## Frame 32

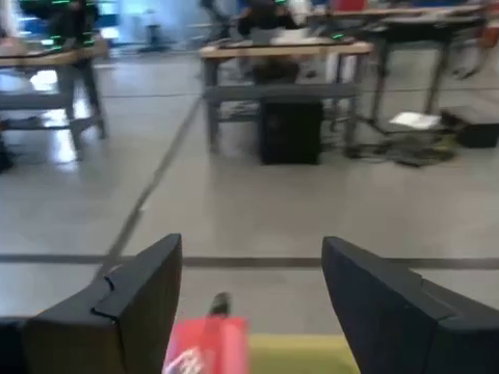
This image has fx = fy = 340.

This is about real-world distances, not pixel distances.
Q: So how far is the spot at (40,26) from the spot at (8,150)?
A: 1.07 meters
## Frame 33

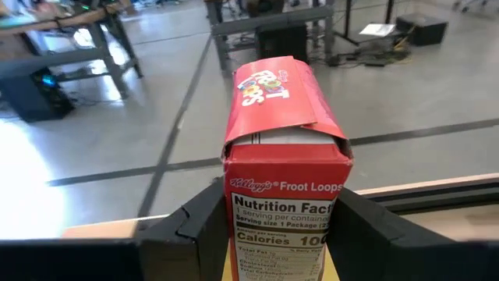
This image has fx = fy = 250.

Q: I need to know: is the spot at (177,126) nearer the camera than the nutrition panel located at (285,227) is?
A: No
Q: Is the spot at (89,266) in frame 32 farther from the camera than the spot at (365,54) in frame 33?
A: No
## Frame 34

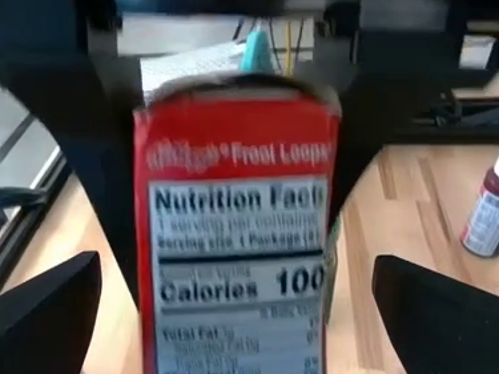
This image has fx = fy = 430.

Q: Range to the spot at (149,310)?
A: 0.08 meters
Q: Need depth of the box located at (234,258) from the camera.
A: 0.09 meters
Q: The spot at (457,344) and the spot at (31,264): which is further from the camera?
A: The spot at (31,264)
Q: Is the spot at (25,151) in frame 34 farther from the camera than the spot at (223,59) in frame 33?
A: No
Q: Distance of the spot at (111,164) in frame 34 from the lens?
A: 0.10 meters
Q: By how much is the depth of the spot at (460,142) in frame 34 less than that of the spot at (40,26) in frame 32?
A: 2.02 meters
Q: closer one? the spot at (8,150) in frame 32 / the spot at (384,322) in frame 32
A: The spot at (384,322) in frame 32
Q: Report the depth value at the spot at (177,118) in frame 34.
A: 0.08 meters
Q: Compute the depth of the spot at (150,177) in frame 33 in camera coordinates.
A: 1.66 meters
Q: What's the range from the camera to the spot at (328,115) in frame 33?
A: 0.08 meters
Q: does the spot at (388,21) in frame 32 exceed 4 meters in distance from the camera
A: No
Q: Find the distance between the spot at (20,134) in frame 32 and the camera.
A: 2.85 meters
